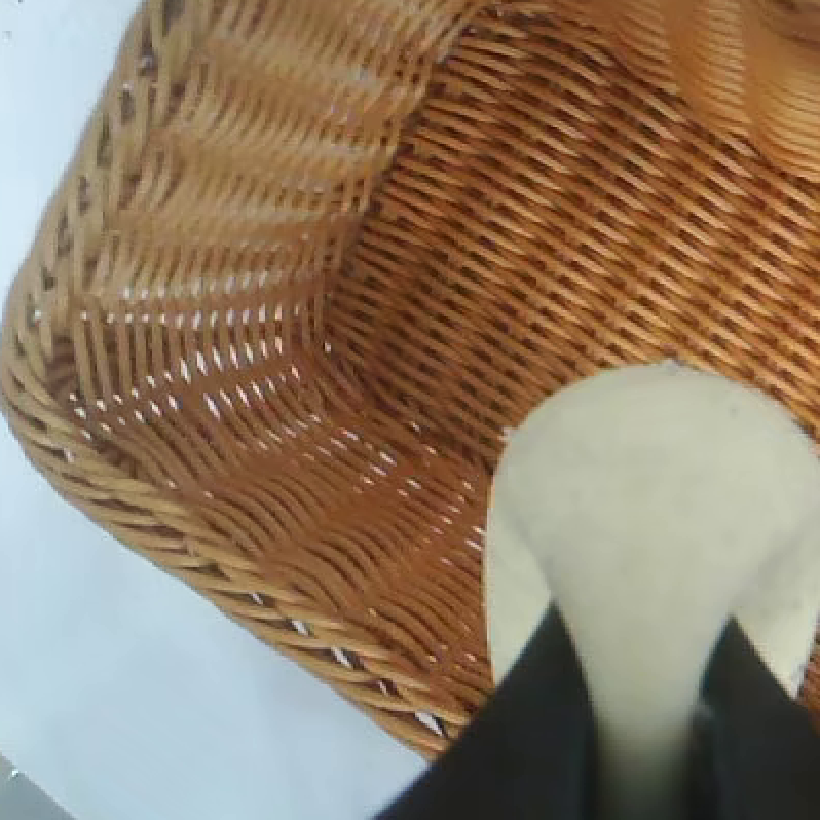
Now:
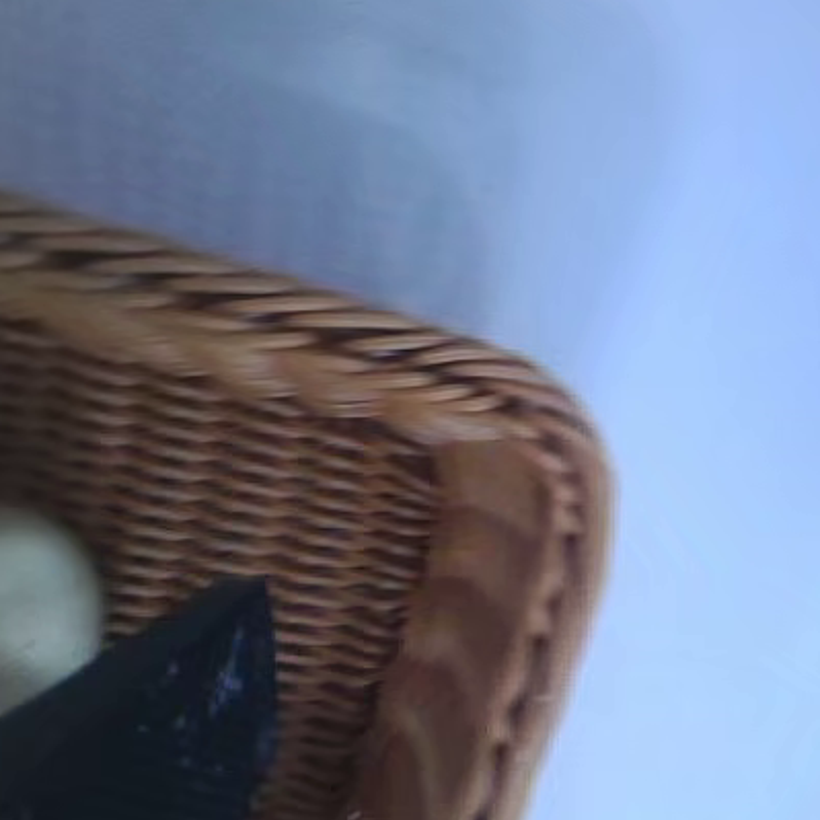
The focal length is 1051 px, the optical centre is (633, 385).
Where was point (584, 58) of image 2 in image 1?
out of view
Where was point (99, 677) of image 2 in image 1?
on the gripper
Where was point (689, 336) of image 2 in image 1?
out of view
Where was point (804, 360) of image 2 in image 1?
out of view
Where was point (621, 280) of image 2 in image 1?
out of view
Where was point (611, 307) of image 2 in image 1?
out of view
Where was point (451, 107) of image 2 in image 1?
out of view
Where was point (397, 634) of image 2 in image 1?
out of view
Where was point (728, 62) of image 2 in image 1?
out of view
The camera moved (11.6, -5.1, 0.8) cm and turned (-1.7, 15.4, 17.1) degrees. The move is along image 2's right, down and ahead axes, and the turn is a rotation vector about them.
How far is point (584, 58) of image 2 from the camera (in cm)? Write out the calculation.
Same point in image 1: out of view, so can't triangulate
Depth by eye ≈ 29.2 cm
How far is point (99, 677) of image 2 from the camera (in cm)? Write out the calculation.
Same point in image 1: it moves with the camera, so can't triangulate
Depth by eye ≈ 9.4 cm
